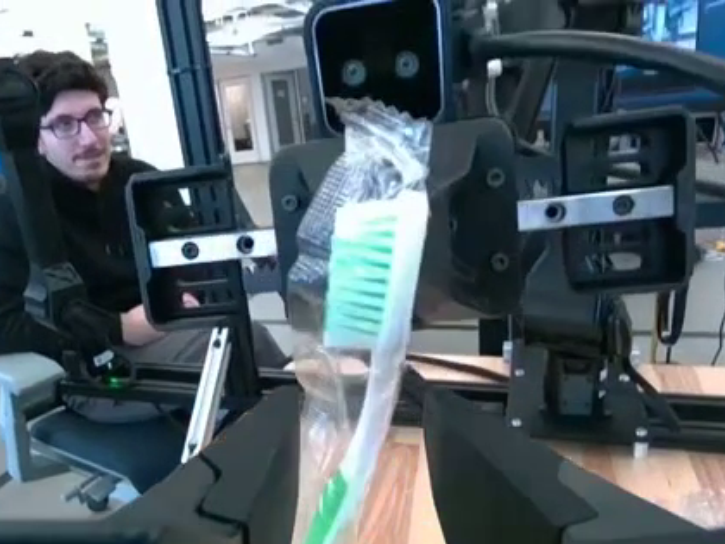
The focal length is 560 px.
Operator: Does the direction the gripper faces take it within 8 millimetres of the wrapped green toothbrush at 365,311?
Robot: no
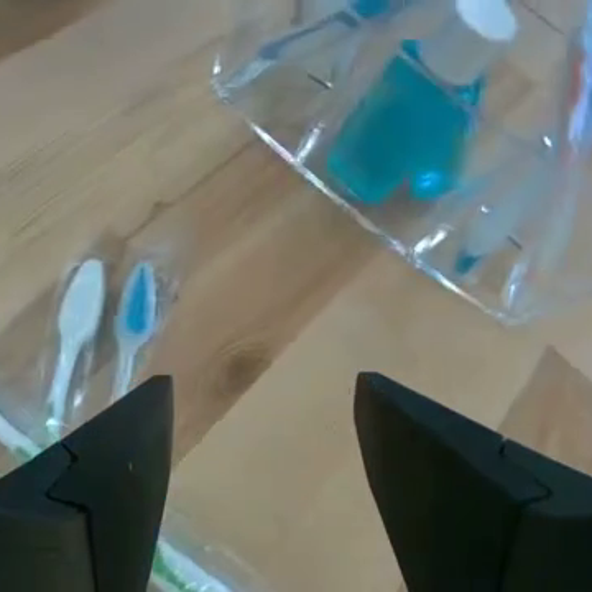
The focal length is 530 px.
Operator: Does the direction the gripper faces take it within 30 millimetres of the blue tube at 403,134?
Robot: no
